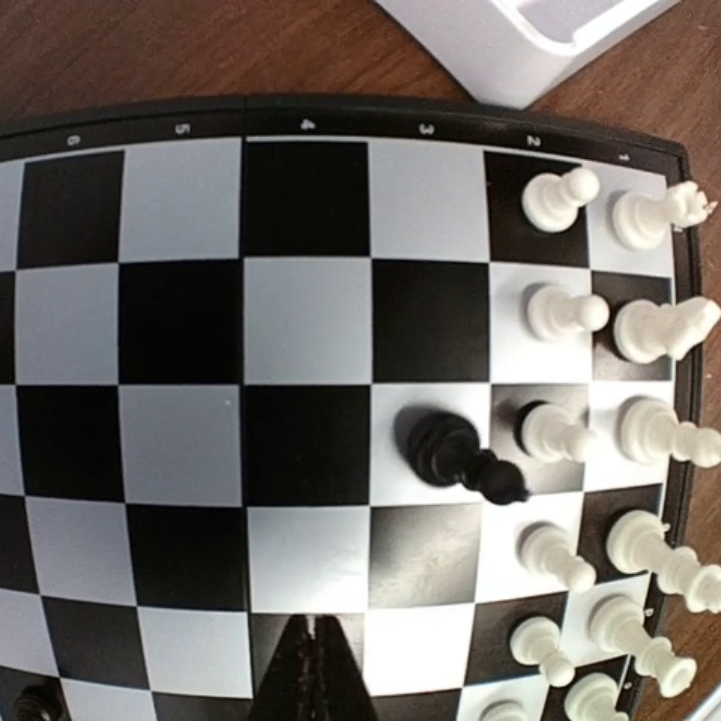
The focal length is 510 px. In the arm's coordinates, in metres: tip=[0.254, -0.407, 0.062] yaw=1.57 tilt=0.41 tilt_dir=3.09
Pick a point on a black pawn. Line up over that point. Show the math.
Black pawn: pixel (443, 454)
Spot straight below the gripper: (312, 571)
Offset right in the picture ≈ 0.031 m
Offset up in the picture ≈ 0.033 m
Picture right, in the arm's axes = (cos(yaw), sin(yaw)) = (cos(1.57), sin(1.57)) = (0.001, 1.000)
Picture up, in the arm's axes = (-sin(yaw), cos(yaw)) = (-1.000, 0.001)
Move = offset right × picture right + offset up × picture up = 0.031 × (0.001, 1.000) + 0.033 × (-1.000, 0.001) = (-0.033, 0.031) m
Target = tip + move = (0.254, -0.407) + (-0.033, 0.031) = (0.221, -0.376) m
Distance to move = √((-0.033)² + 0.031²) = 0.045 m
Lined up before moving (within 0.02 m)? 0.045 ≥ 0.02, so no
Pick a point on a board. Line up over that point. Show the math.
Board: pixel (150, 329)
Spot straight below the gripper: (312, 571)
Offset right in the picture ≈ -0.041 m
Offset up in the picture ≈ 0.064 m
Picture right, in the arm's axes = (cos(yaw), sin(yaw)) = (cos(1.57), sin(1.57)) = (0.001, 1.000)
Picture up, in the arm's axes = (-sin(yaw), cos(yaw)) = (-1.000, 0.001)
Move = offset right × picture right + offset up × picture up = -0.041 × (0.001, 1.000) + 0.064 × (-1.000, 0.001) = (-0.064, -0.041) m
Target = tip + move = (0.254, -0.407) + (-0.064, -0.041) = (0.190, -0.448) m
Distance to move = √((-0.064)² + (-0.041)²) = 0.076 m
Lined up before moving (within 0.02 m)? 0.076 ≥ 0.02, so no
